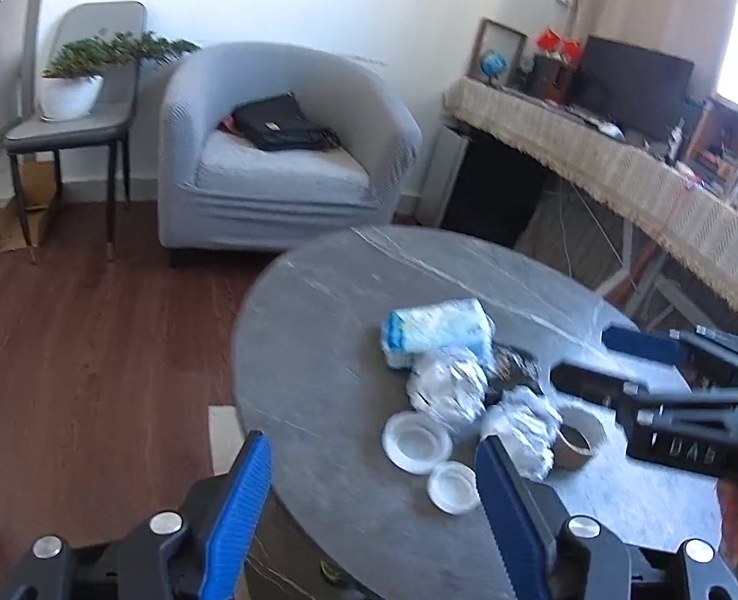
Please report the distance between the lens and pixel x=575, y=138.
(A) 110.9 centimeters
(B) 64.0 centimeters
A
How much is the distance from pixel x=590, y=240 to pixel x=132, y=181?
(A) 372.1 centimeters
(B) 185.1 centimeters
B
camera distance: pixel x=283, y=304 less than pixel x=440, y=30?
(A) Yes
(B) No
A
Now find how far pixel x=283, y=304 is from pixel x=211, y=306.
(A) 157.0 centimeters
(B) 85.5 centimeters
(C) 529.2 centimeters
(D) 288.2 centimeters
B
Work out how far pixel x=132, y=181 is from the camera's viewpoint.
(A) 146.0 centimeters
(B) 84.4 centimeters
A
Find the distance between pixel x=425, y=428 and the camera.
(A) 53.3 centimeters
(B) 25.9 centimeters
B
